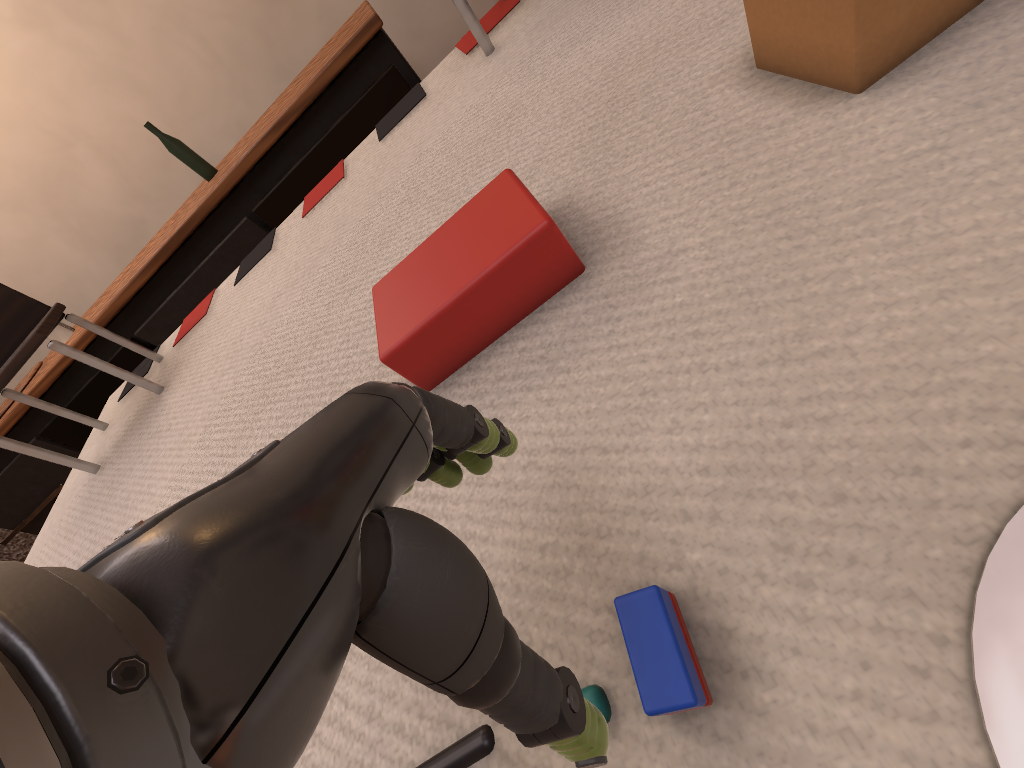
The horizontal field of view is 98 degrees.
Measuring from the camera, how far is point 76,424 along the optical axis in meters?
2.440

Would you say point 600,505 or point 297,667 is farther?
point 600,505

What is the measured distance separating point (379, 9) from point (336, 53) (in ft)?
3.605

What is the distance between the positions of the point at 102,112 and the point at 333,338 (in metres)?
2.914

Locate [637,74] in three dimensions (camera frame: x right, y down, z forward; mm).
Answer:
(176, -433, 623)

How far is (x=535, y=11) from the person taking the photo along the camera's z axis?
1017 mm

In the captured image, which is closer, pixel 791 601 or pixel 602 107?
pixel 791 601

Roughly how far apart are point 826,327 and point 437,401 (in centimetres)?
29.3

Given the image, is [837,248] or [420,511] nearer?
[837,248]

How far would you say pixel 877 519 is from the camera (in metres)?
0.245

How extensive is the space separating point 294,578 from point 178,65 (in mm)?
3403

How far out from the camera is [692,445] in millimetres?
324

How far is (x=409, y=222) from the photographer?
2.742 feet

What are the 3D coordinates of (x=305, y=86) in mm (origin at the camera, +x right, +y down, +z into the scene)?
(-820, -1182, 1767)

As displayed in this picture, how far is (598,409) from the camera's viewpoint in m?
0.386

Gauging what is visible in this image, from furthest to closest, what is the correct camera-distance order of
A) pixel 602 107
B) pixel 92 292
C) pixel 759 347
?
pixel 92 292 → pixel 602 107 → pixel 759 347

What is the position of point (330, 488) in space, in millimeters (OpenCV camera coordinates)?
(-36, 21, 88)

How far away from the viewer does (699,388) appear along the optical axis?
34.2cm

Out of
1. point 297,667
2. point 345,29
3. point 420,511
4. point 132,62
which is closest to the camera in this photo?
point 297,667

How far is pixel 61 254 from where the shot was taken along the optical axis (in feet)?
9.290

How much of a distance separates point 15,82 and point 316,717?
3697 mm

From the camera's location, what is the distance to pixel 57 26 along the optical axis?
2.187 metres

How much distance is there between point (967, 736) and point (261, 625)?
0.292 metres
